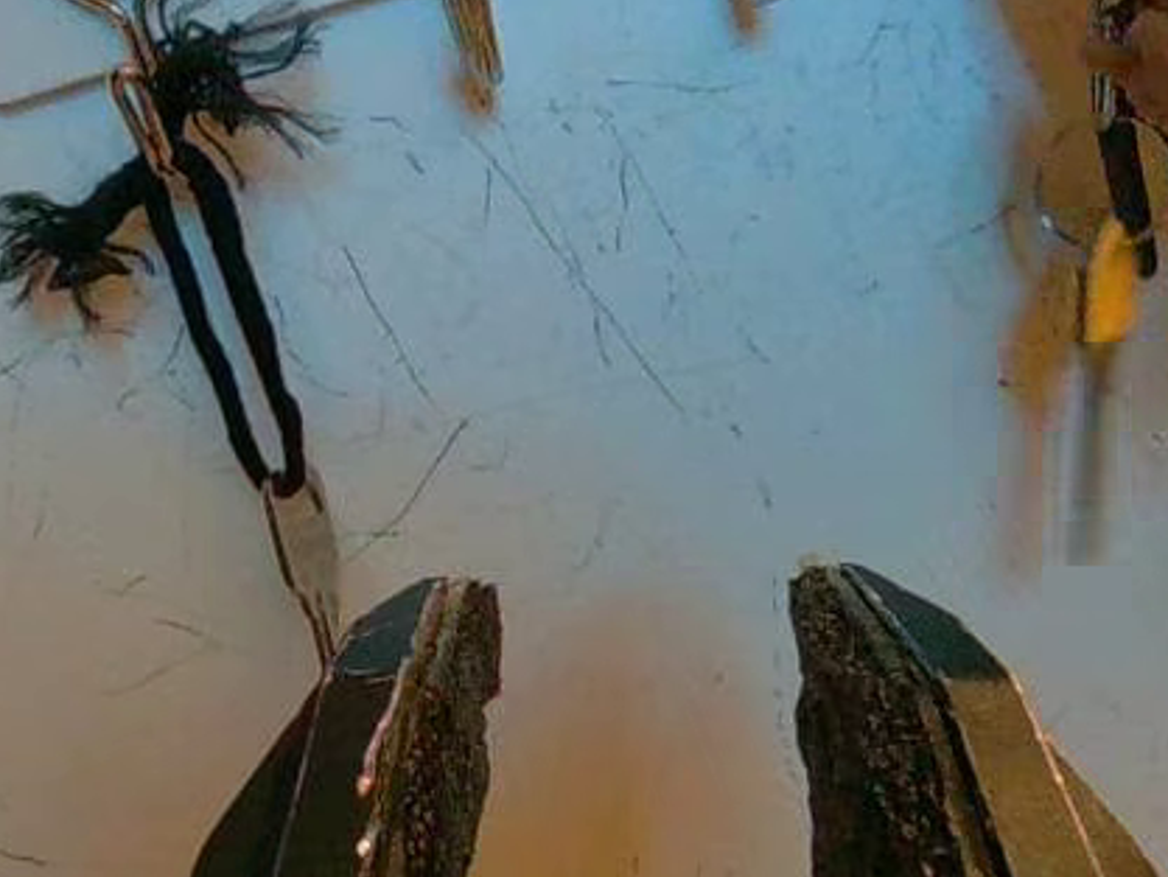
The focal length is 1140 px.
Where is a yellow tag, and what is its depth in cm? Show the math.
Position in the image: (1110, 278)
Edge pixels: (1106, 344), (1114, 218)
Span in pixels = √((1114 − 1106)² + (344 − 218)²) = 126 px
True span ≈ 1.7 cm
Depth = focal length × true span / span in pixels = 1140 × 1.7 / 126 = 15.4 cm
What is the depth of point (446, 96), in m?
0.15
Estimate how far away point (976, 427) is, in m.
0.16
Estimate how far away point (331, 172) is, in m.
0.15
